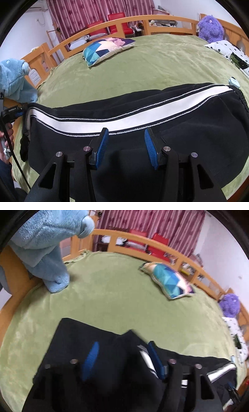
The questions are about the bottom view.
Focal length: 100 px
Between the spot at pixel (55, 340) and the bed rail @ (155, 243), which is nearer the lens? -> The nearer one is the spot at pixel (55, 340).
I'm trying to tell which is farther from the camera, the spot at pixel (80, 304) or the clutter @ (133, 243). -> The clutter @ (133, 243), I'd say.
Need depth of the pants @ (87, 338) from the camera. Give it in cm. -> About 21.8 centimeters.
Tell me the distance from the camera to the spot at pixel (107, 315). Give it in cm. -> 29.2 centimeters, roughly.
